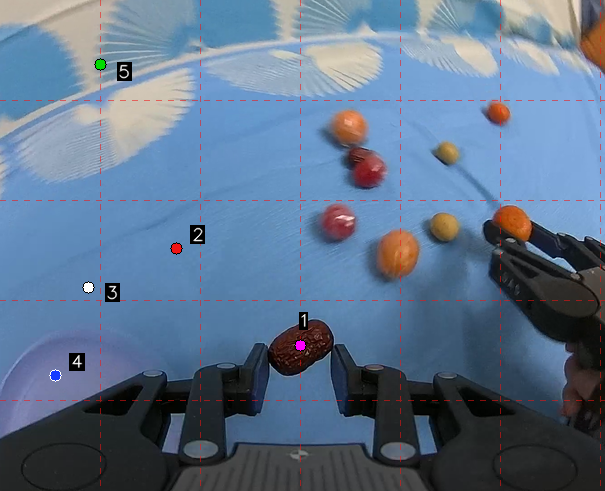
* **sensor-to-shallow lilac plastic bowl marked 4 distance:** 7.9 inches
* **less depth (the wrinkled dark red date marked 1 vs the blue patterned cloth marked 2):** the wrinkled dark red date
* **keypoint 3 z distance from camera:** 10.1 inches
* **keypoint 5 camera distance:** 13.8 inches
